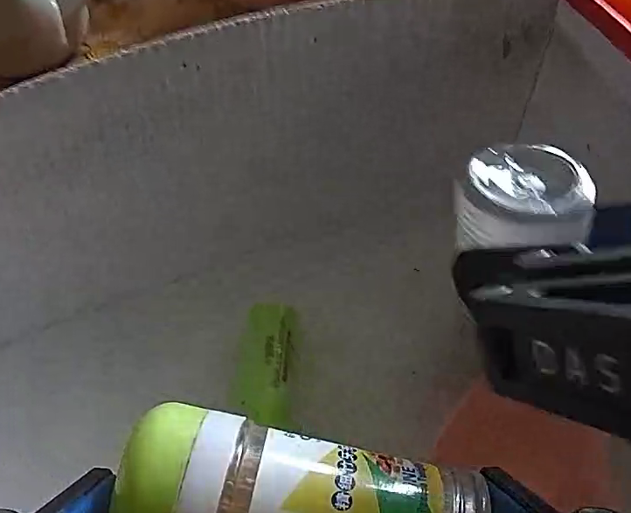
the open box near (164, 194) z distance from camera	21 cm
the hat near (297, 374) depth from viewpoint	can't see any hat
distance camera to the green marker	22 cm
